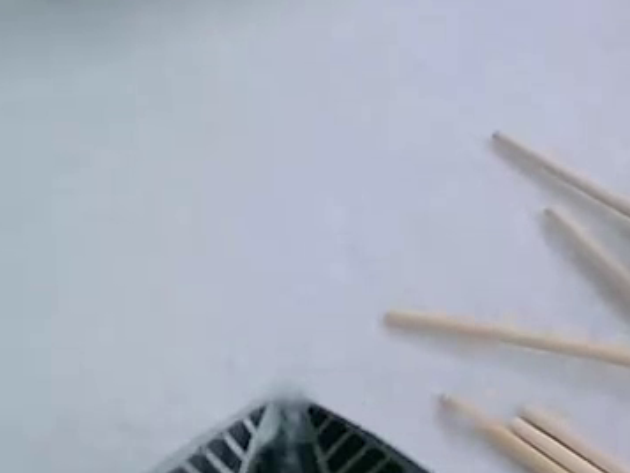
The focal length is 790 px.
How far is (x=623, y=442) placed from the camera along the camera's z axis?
226 mm

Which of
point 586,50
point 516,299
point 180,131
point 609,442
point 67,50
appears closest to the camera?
point 609,442

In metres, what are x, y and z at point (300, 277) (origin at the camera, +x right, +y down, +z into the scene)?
(-0.005, 0.016, 0.297)

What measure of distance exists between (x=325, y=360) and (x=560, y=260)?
0.086m

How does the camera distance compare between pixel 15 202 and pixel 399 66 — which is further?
pixel 15 202

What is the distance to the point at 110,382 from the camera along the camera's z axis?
0.991ft

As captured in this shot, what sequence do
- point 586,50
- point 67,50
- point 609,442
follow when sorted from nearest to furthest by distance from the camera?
point 609,442
point 586,50
point 67,50

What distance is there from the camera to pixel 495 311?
262 millimetres

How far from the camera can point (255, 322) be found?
29.4cm

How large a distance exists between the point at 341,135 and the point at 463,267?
8.4 centimetres

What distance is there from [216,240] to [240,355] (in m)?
0.054

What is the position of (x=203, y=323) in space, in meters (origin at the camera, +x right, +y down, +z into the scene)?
(-0.042, 0.033, 0.301)

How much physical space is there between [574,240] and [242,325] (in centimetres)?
12.2

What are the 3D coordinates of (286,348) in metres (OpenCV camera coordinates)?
(-0.010, 0.040, 0.282)

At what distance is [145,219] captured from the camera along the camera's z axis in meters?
0.341

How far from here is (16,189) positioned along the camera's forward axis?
0.381m

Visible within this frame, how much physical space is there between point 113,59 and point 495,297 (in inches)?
9.49

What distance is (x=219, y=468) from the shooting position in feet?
0.364

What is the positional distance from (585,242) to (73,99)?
260 millimetres

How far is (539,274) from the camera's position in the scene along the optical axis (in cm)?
26.3

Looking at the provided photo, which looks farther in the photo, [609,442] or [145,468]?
[145,468]

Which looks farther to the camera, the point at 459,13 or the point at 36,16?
the point at 36,16

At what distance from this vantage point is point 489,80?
315 millimetres
